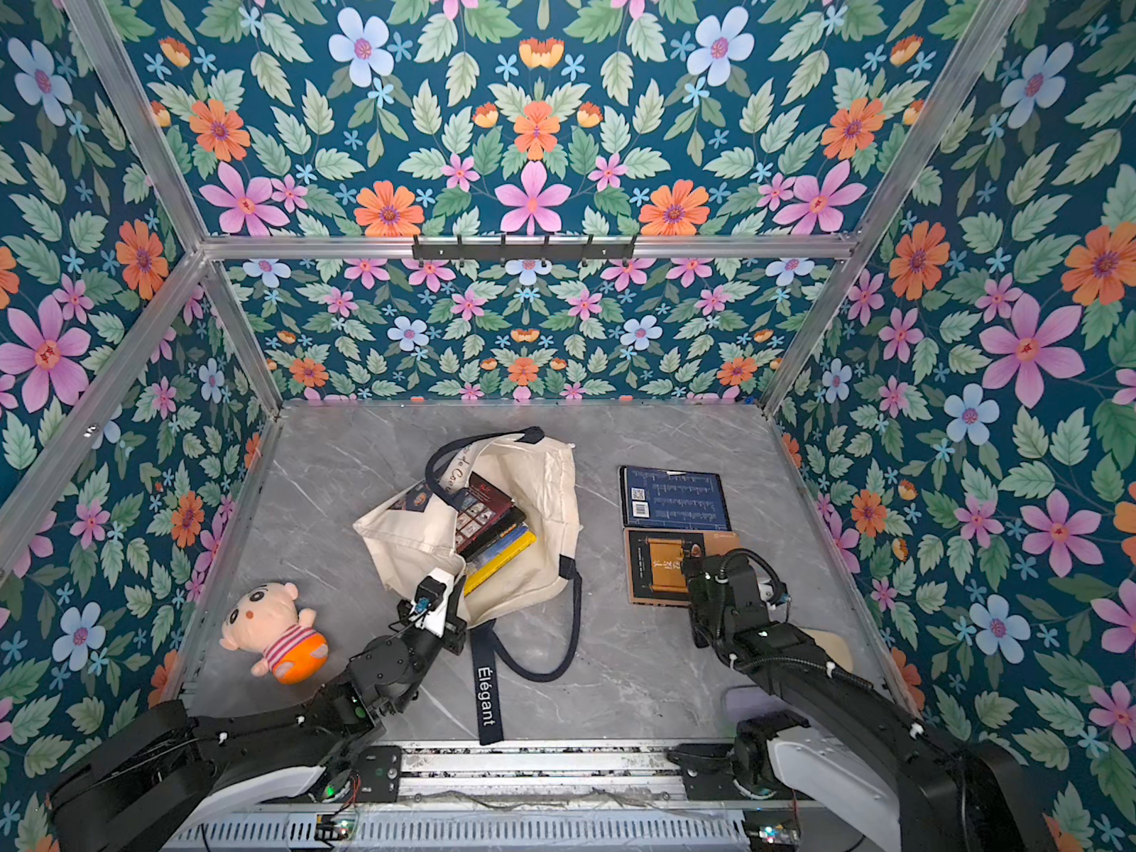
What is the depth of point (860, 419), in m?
0.981
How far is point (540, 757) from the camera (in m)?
0.773
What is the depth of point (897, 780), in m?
0.462
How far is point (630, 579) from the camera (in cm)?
94.1
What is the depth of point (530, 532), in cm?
96.2
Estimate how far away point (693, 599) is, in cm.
80.2
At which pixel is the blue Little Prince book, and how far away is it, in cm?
(652, 498), 102.6 cm
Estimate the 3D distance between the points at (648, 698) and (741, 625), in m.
0.237
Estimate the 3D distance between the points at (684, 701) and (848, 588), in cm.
43.3
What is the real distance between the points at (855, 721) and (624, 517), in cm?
53.7
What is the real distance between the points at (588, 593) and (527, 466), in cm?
25.2
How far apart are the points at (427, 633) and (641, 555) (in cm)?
44.8
